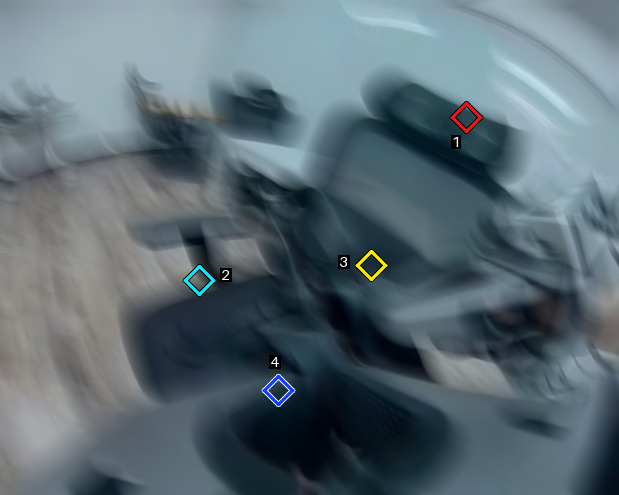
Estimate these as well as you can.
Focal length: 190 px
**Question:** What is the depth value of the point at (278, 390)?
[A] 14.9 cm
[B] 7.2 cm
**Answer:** B

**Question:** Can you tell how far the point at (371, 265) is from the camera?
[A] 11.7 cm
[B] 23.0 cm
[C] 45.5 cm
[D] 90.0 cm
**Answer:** C

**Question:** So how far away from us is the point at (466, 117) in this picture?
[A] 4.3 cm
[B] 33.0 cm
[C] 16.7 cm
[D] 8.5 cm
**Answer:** B

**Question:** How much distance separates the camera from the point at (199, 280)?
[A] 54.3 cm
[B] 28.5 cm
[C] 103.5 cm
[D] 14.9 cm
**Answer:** C

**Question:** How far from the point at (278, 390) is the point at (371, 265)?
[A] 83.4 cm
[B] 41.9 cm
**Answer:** B

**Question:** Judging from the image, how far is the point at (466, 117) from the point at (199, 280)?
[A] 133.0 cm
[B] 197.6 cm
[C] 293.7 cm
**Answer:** A

